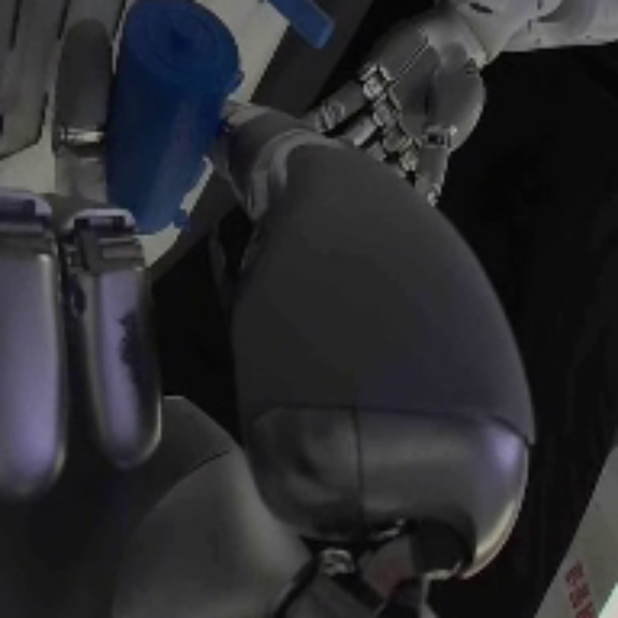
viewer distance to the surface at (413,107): 346 mm.
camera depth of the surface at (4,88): 91 mm.
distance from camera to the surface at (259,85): 348 mm.
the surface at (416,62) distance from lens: 338 mm.
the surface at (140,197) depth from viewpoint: 117 mm.
